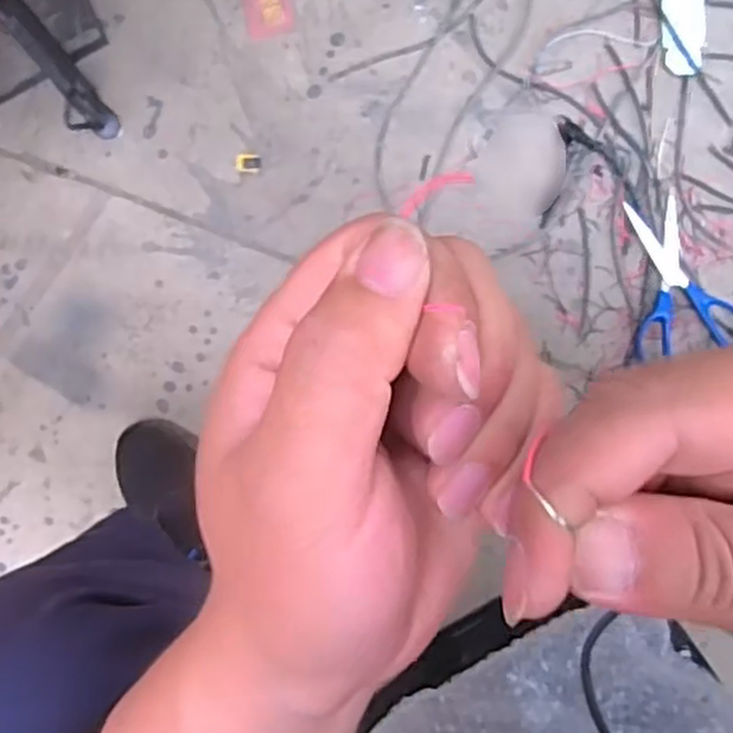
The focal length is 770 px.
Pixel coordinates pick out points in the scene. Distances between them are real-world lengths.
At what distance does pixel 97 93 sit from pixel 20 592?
1.937 feet

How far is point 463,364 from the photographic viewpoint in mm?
147

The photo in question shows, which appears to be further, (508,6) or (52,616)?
(508,6)

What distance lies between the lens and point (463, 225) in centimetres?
73.6

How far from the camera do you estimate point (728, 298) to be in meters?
0.716

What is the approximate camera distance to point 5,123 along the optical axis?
77.0 cm

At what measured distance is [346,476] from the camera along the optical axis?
151 mm

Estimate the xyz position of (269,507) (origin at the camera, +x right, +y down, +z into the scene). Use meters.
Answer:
(-0.019, 0.027, 0.152)

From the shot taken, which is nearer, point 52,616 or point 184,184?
point 52,616

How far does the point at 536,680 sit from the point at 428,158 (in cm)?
46.2

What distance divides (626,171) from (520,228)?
4.28 inches

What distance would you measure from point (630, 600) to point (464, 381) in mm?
51

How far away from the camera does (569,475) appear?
141 mm

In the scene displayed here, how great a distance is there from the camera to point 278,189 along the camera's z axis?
75.0cm

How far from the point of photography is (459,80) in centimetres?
72.8

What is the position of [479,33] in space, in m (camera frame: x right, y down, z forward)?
(0.107, -0.314, 0.721)

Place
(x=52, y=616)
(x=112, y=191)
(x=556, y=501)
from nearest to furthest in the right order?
(x=556, y=501), (x=52, y=616), (x=112, y=191)

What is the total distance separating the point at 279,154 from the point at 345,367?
0.642 metres

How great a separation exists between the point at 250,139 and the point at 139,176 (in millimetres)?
123

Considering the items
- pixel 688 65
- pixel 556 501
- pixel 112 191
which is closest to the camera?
pixel 556 501

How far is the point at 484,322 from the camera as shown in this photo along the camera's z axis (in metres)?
0.161

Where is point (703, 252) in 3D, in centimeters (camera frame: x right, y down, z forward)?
(31.1, -10.6, 72.0)

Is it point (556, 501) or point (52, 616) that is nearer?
point (556, 501)
